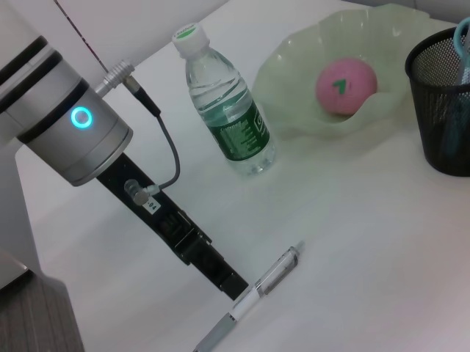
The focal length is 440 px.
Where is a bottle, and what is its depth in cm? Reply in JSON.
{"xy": [221, 95], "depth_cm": 45.4}
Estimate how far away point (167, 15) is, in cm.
89.6
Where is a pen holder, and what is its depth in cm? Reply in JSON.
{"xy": [433, 64], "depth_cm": 40.2}
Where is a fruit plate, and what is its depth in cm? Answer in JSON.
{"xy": [379, 36], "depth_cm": 56.2}
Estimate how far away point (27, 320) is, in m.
1.668
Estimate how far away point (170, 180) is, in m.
0.586
